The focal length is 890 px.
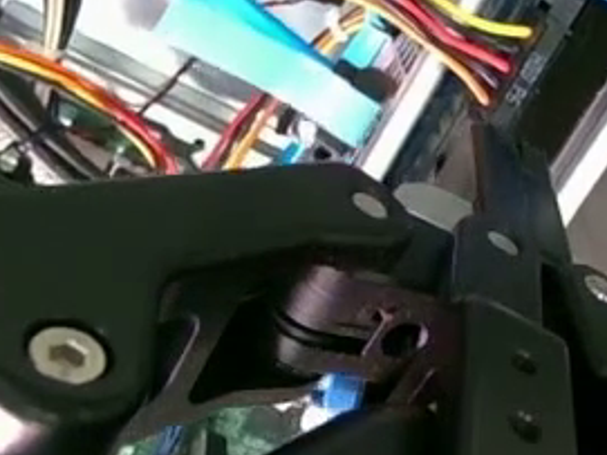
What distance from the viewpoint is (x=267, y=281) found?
0.346 ft

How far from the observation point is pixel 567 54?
170mm

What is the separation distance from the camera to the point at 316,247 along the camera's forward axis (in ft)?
0.349

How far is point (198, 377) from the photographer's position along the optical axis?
110 millimetres

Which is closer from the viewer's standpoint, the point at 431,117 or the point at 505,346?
the point at 505,346

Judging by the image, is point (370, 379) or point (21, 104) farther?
point (21, 104)

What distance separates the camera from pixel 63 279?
82mm

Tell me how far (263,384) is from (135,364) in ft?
0.135

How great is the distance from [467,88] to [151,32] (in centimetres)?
17.7

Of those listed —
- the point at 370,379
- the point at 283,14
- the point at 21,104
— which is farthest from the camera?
the point at 283,14

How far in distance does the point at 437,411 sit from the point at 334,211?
0.031 metres

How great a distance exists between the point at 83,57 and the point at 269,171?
0.235 m

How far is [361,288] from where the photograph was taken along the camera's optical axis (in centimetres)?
11.2

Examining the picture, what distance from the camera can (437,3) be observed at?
16.3 centimetres

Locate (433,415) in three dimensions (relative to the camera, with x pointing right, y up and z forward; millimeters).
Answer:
(13, -19, 90)

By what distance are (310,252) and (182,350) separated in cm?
1.8

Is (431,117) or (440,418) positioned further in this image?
(431,117)

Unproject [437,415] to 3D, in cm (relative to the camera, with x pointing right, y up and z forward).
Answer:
(1.4, -1.9, 8.9)

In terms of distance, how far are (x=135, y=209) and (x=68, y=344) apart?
0.022m

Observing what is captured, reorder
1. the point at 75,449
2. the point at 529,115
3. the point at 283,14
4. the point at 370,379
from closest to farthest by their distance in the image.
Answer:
the point at 75,449 < the point at 370,379 < the point at 529,115 < the point at 283,14

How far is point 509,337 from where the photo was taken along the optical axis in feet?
0.314

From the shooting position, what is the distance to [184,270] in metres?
0.090

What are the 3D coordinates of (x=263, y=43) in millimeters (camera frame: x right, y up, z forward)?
(-6, 29, 141)
